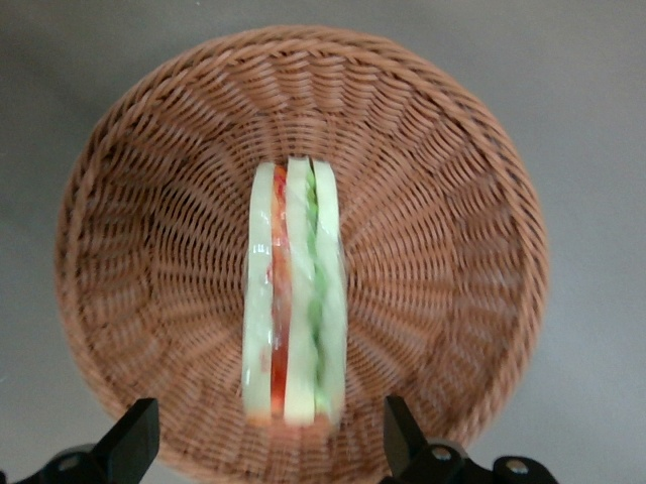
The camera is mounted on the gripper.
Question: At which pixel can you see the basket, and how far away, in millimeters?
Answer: [151, 202], 257mm

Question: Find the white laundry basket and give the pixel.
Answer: White laundry basket not visible.

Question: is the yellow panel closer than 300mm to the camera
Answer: Not in this picture.

